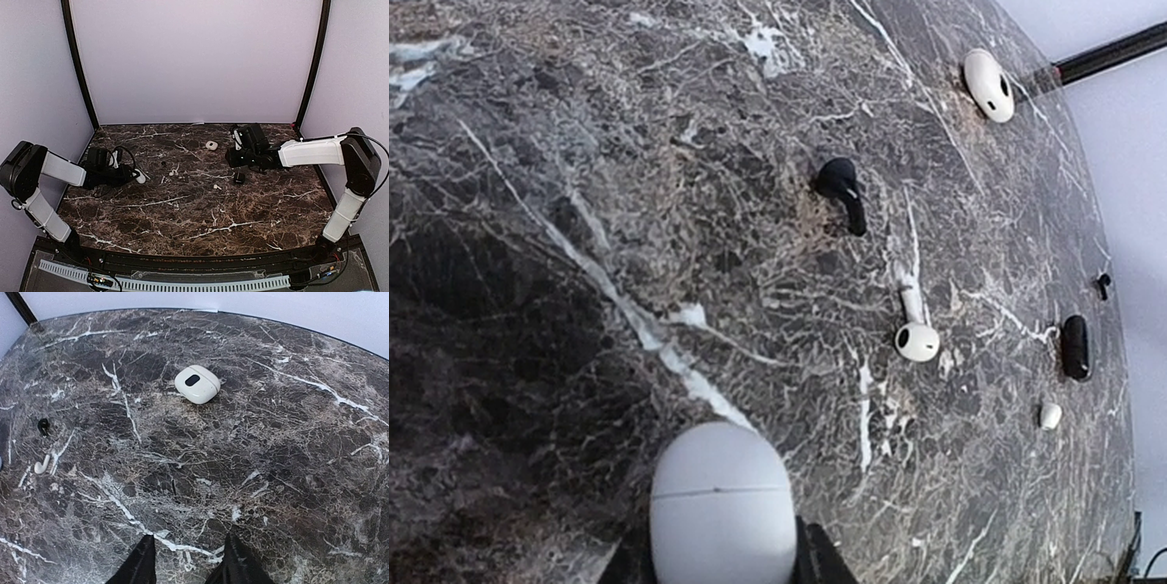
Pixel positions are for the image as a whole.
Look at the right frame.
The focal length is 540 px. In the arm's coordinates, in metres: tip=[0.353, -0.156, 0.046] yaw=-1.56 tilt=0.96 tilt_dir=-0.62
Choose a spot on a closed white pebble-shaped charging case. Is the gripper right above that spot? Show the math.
Closed white pebble-shaped charging case: pixel (723, 521)
Going straight down, the gripper lands at: (727, 550)
Error right in the picture: about -0.006 m
Error up in the picture: about 0.007 m
Picture right, in the arm's axes = (cos(yaw), sin(yaw)) = (cos(-1.56), sin(-1.56)) = (0.011, -1.000)
Picture up, in the arm's axes = (-sin(yaw), cos(yaw)) = (1.000, 0.011)
Move = error right * picture right + error up * picture up = -0.006 * (0.011, -1.000) + 0.007 * (1.000, 0.011) = (0.007, 0.006) m
Target = tip + move = (0.353, -0.156) + (0.007, 0.006) = (0.360, -0.150) m
Length of the move = sqrt(0.007^2 + 0.006^2) = 0.009 m
Lined up (within 0.02 m)? 0.009 < 0.02, so yes
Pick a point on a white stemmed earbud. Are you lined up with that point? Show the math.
White stemmed earbud: pixel (915, 333)
Going straight down, the gripper lands at: (727, 550)
Error right in the picture: about 0.119 m
Error up in the picture: about 0.057 m
Picture right, in the arm's axes = (cos(yaw), sin(yaw)) = (cos(-1.56), sin(-1.56)) = (0.011, -1.000)
Picture up, in the arm's axes = (-sin(yaw), cos(yaw)) = (1.000, 0.011)
Move = error right * picture right + error up * picture up = 0.119 * (0.011, -1.000) + 0.057 * (1.000, 0.011) = (0.058, -0.118) m
Target = tip + move = (0.353, -0.156) + (0.058, -0.118) = (0.411, -0.274) m
Length of the move = sqrt(0.058^2 + (-0.118)^2) = 0.131 m
Lined up (within 0.02 m)? 0.131 >= 0.02, so no
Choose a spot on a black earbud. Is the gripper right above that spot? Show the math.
Black earbud: pixel (843, 189)
Going straight down, the gripper lands at: (727, 550)
Error right in the picture: about 0.076 m
Error up in the picture: about 0.104 m
Picture right, in the arm's axes = (cos(yaw), sin(yaw)) = (cos(-1.56), sin(-1.56)) = (0.011, -1.000)
Picture up, in the arm's axes = (-sin(yaw), cos(yaw)) = (1.000, 0.011)
Move = error right * picture right + error up * picture up = 0.076 * (0.011, -1.000) + 0.104 * (1.000, 0.011) = (0.105, -0.075) m
Target = tip + move = (0.353, -0.156) + (0.105, -0.075) = (0.458, -0.231) m
Length of the move = sqrt(0.105^2 + (-0.075)^2) = 0.129 m
Lined up (within 0.02 m)? 0.129 >= 0.02, so no
